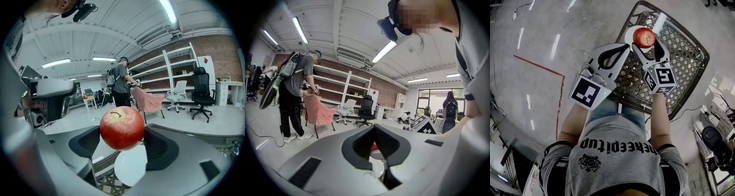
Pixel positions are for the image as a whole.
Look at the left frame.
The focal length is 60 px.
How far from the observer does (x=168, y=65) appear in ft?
4.72

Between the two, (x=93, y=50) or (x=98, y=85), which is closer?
(x=93, y=50)

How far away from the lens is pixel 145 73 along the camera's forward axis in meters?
2.35

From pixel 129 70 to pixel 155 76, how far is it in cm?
131.6

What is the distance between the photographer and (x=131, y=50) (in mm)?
2487

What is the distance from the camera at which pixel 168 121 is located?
3.312 ft

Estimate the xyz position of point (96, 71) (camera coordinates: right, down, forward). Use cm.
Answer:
(-210.0, -208.6, 411.1)

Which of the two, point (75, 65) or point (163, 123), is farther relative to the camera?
point (75, 65)

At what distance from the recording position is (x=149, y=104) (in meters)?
1.13

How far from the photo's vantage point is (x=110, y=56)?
2.74 m

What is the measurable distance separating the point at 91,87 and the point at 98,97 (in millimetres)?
1736

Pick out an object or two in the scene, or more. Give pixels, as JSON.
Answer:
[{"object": "plate", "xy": [130, 166]}, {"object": "apple", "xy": [121, 127]}]

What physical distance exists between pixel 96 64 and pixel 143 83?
10.060 feet

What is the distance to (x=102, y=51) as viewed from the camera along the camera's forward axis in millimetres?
2119

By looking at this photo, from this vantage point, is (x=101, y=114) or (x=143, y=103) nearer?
(x=143, y=103)

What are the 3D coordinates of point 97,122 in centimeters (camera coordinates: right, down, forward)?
(-82.5, 80.5, 167.7)

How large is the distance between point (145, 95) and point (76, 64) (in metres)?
3.54

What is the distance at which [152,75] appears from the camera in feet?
8.10
